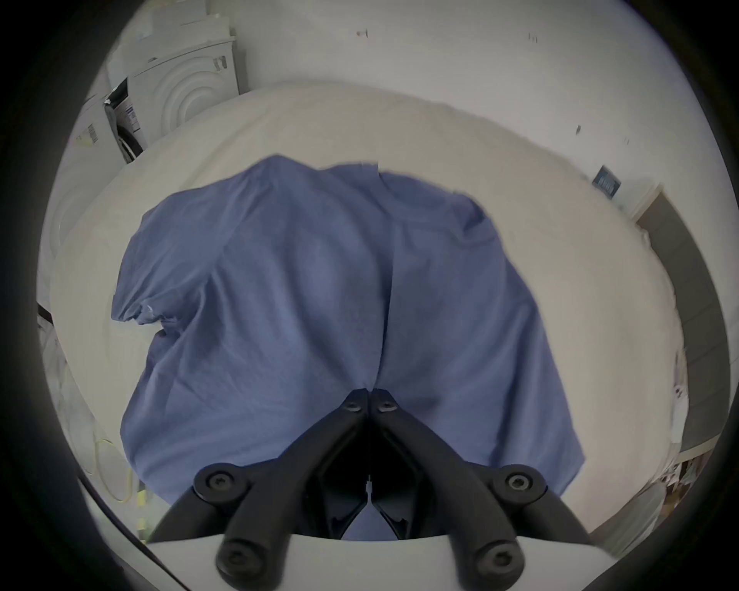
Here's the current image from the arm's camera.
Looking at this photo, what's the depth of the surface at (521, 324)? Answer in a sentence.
It's about 16.9 cm away.
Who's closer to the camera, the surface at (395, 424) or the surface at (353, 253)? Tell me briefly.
Going with the surface at (395, 424).
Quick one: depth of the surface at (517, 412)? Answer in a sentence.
I'd say 13.4 cm.
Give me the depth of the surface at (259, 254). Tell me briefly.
Maybe 16.8 cm.
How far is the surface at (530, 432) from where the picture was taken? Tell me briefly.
12.6 cm, roughly.
